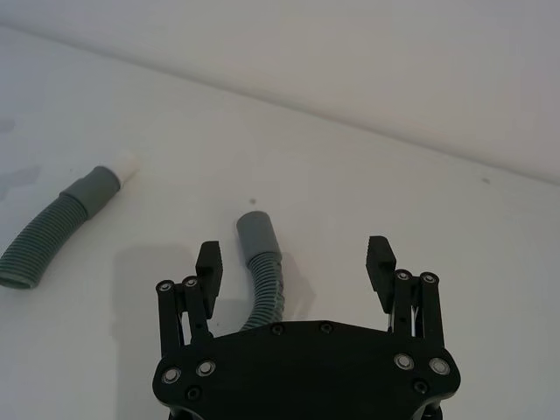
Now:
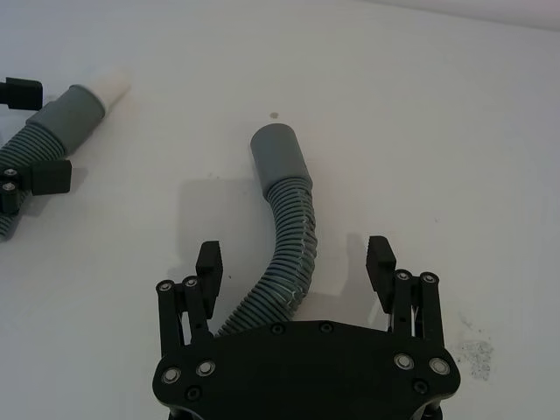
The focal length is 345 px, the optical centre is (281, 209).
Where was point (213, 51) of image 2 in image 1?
[206, 149]
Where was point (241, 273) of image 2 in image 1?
[223, 326]
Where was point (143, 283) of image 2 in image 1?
[145, 330]
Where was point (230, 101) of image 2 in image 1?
[218, 190]
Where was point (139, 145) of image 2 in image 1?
[145, 219]
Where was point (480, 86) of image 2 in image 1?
[400, 194]
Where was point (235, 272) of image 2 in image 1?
[218, 325]
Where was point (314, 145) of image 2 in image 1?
[281, 230]
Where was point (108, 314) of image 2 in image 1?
[115, 355]
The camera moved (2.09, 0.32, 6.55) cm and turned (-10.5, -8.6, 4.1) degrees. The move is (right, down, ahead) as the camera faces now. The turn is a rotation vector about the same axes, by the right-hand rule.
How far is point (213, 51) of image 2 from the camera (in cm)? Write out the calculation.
In image 1: (206, 149)
Lens distortion: small
Corrected for the turn = (206, 149) rotated by (10.5, 8.6, -4.1) degrees = (250, 87)
Shift in x = 250 - 213 = 37 px
Pixels from centre = 250 - 281 = -31 px
Depth = (focal length * move right - pixels from centre * move ahead) / shift = (345 * 2.09 - (-31) * 6.55) / 37 = (721.05 - (-203.05)) / 37 = 924.1 / 37 = 25.0 cm
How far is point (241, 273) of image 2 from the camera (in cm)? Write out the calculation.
In image 1: (223, 326)
Lens distortion: small
Corrected for the turn = (223, 326) rotated by (10.5, 8.6, -4.1) degrees = (283, 260)
Shift in x = 283 - 241 = 42 px
Pixels from centre = 283 - 281 = 2 px
Depth = (focal length * move right - pixels from centre * move ahead) / shift = (345 * 2.09 - 2 * 6.55) / 42 = (721.05 - 13.1) / 42 = 707.95 / 42 = 16.9 cm
